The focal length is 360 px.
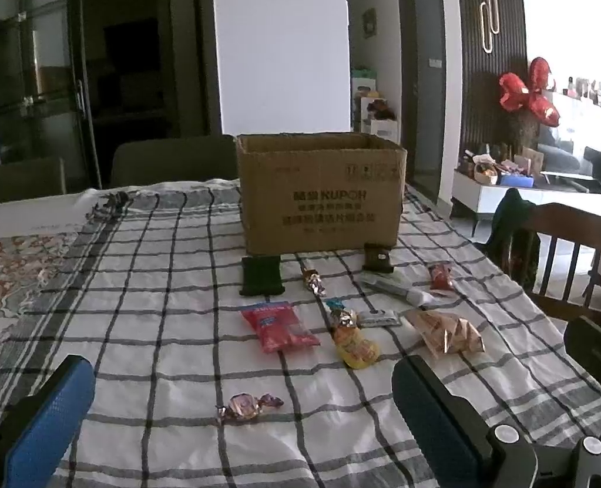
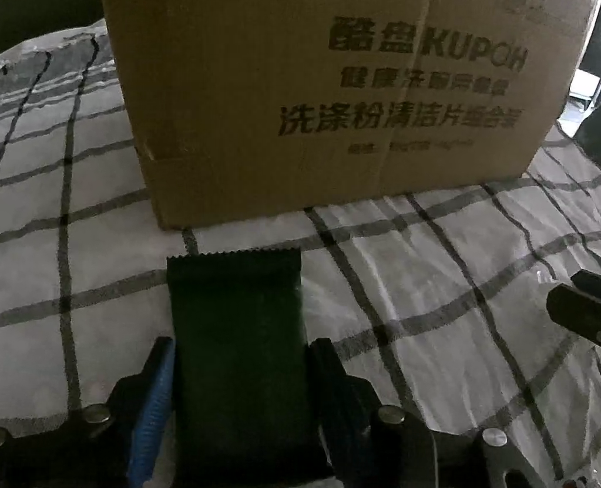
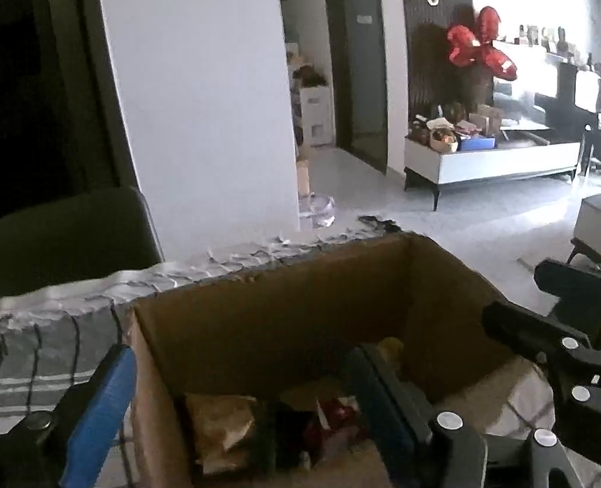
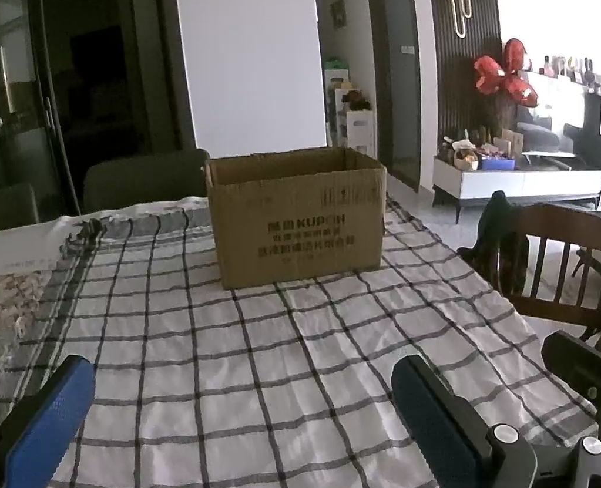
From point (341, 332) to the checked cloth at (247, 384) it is 5.0 inches.
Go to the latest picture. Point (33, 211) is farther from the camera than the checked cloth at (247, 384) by 18.3 inches.
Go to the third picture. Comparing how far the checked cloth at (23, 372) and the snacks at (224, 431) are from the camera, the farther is the checked cloth.
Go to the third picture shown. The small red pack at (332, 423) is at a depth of 10.2 inches.
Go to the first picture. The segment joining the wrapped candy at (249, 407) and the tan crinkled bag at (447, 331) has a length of 7.5 inches.
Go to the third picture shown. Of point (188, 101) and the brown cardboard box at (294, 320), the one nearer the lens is the brown cardboard box at (294, 320).
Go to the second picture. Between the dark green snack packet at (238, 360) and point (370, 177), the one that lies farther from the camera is point (370, 177).
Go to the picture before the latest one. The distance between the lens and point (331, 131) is 136.8 inches.
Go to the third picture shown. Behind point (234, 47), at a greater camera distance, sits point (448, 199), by 51.0 inches.
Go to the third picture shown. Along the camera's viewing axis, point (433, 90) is 88.6 inches out.
